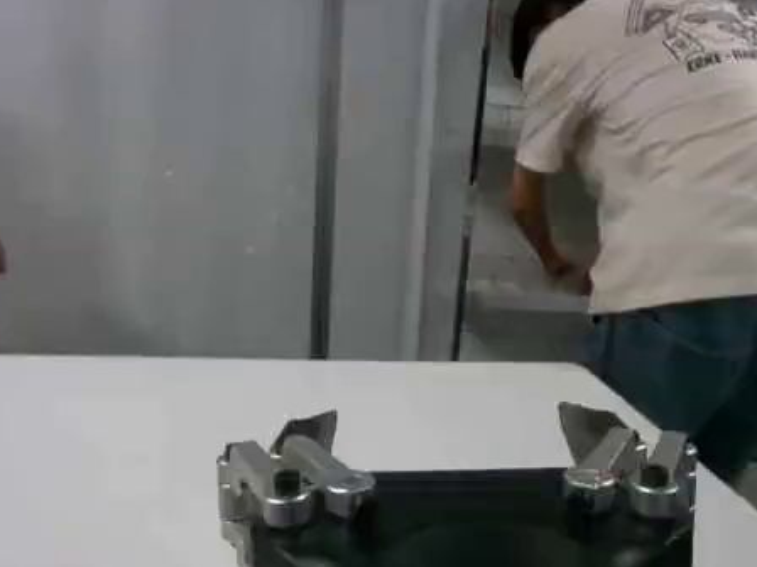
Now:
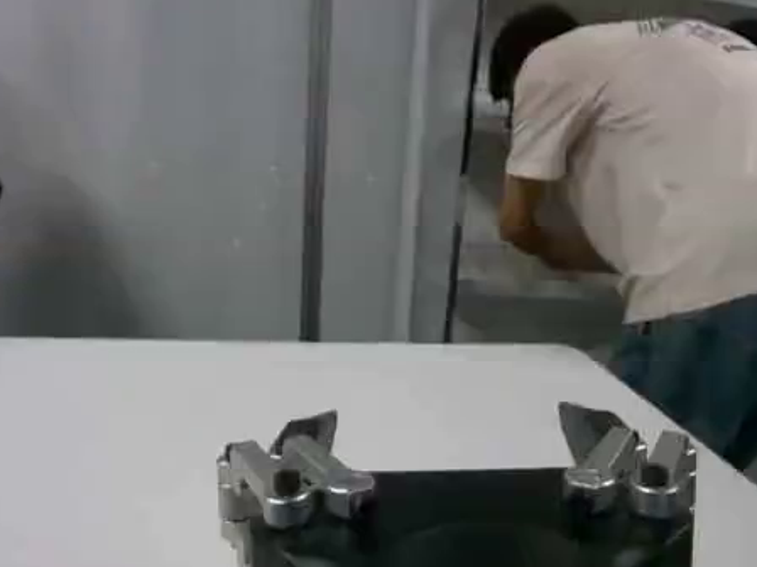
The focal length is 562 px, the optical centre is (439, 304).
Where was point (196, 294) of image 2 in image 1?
[208, 305]
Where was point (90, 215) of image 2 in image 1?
[104, 227]
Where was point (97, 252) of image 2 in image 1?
[110, 264]
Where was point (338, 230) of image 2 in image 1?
[348, 242]
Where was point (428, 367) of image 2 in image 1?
[433, 383]
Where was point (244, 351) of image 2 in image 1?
[251, 367]
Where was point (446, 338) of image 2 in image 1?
[454, 356]
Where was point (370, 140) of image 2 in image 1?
[380, 153]
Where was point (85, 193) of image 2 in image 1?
[99, 206]
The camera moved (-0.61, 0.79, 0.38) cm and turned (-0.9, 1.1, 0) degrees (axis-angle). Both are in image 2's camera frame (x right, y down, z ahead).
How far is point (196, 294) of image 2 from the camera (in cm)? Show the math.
In image 1: (208, 305)
Lens distortion: small
Corrected for the turn = (208, 305) rotated by (0.9, -1.1, 0) degrees = (195, 296)
Disparity in y = 296 - 294 = 2 px, too small to triangulate
Estimated depth: about 177.6 cm
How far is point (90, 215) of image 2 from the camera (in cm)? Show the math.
In image 1: (104, 227)
Lens distortion: small
Corrected for the turn = (104, 227) rotated by (0.9, -1.1, 0) degrees = (88, 217)
Disparity in x = 88 - 90 = -2 px, too small to triangulate
Estimated depth: about 165.2 cm
